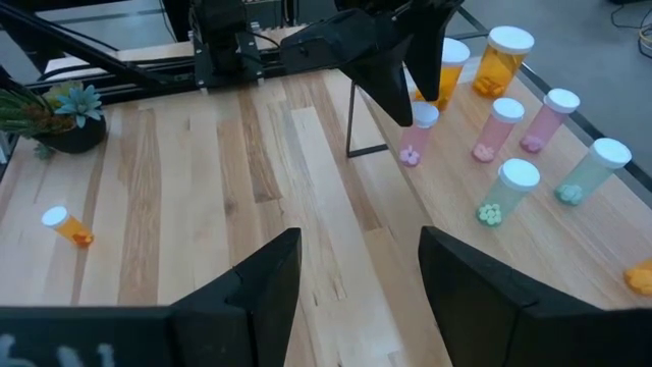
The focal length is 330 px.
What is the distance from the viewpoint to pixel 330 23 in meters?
0.178

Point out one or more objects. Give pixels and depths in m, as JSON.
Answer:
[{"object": "white-capped pink bottle", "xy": [416, 133], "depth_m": 0.291}]

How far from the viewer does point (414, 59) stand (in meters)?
0.275

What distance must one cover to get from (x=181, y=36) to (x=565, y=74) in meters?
2.263

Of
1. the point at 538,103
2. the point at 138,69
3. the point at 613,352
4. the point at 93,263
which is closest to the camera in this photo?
the point at 613,352

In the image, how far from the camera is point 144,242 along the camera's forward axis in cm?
43.4

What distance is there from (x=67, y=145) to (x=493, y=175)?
0.589 metres

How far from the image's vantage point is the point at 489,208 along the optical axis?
0.280m

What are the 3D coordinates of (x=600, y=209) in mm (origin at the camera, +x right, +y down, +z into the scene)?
(243, 22, 295)

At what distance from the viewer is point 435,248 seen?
0.090 m

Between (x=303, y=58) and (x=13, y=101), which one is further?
(x=13, y=101)

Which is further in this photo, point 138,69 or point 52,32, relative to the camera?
point 138,69

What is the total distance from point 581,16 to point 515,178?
318.7 cm

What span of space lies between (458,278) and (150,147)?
1.868 ft

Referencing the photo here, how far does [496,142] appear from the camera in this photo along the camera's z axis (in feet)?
1.013

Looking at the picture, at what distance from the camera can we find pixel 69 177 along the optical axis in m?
0.497

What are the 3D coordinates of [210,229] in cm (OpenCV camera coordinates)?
(-16.3, 6.0, 44.6)

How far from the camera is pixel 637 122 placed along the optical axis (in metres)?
1.818
